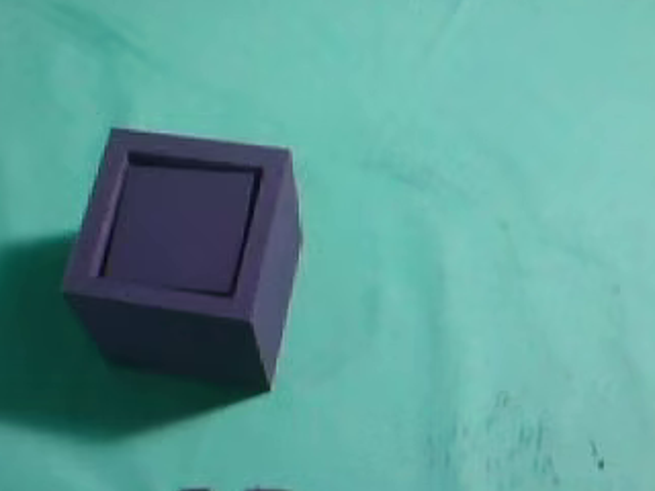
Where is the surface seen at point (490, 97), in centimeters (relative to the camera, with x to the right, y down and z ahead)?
(8.2, -7.5, 52.5)

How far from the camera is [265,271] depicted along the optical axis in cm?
40.5

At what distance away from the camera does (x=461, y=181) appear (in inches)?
19.84

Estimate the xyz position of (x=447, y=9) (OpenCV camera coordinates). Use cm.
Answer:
(6.3, -12.7, 55.2)

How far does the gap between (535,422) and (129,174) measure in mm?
206

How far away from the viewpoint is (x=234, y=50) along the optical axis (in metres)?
0.550

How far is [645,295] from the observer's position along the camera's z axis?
47.2 centimetres

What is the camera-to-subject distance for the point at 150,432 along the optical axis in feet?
1.476

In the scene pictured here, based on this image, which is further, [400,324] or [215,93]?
[215,93]

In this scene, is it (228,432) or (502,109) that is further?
(502,109)

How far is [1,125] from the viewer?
534mm

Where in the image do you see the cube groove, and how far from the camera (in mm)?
(175,228), 407 mm

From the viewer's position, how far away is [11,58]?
556 mm

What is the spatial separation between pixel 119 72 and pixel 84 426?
202 millimetres

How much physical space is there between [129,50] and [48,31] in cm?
5.2

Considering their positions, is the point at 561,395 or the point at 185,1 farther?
the point at 185,1

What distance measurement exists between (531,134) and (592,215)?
0.053 meters

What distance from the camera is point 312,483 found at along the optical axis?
0.439 m
